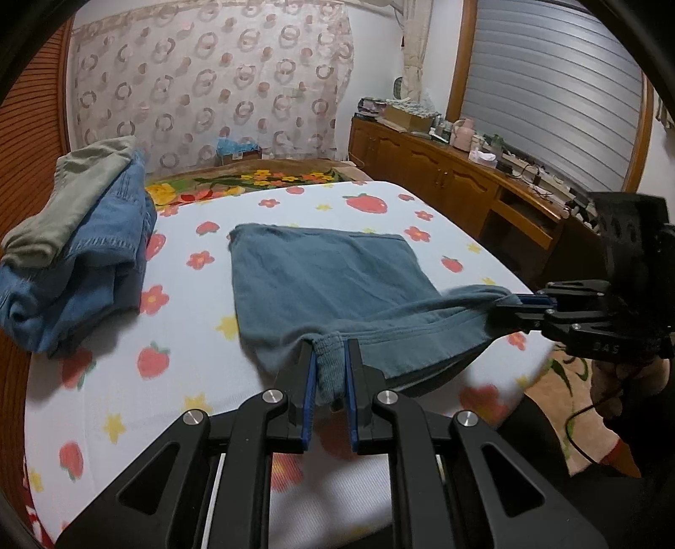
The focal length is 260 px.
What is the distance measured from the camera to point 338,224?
0.377m

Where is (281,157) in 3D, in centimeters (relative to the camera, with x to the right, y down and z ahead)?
(-41.5, -107.0, 196.3)

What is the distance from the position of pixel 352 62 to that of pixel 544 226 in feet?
6.357

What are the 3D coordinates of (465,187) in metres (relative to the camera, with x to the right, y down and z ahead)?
(0.780, -0.572, 1.295)

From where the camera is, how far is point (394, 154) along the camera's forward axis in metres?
1.717

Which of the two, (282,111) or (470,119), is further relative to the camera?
(282,111)

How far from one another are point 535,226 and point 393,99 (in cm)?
168.1

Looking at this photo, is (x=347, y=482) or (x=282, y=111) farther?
(x=282, y=111)

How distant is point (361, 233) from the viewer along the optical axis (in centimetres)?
34.3

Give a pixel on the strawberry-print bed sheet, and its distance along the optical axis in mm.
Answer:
[126, 380], 160 mm

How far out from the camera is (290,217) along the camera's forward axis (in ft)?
1.231

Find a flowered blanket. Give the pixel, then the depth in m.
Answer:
[253,179], 1.165 m

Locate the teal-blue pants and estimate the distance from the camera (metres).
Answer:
(320, 270), 0.274 metres

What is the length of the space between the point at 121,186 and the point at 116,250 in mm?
99

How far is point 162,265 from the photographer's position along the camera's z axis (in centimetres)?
26.6

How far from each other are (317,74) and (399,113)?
0.751m

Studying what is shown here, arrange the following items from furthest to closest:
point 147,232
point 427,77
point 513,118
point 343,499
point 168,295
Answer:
point 427,77 → point 513,118 → point 147,232 → point 168,295 → point 343,499

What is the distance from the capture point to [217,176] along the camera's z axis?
116.1 centimetres

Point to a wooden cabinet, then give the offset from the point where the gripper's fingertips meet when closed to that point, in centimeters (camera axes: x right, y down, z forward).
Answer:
(441, 172), offset (68.5, -74.1, 128.6)

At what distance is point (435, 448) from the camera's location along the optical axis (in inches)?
2.53

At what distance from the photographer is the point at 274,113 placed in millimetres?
1704
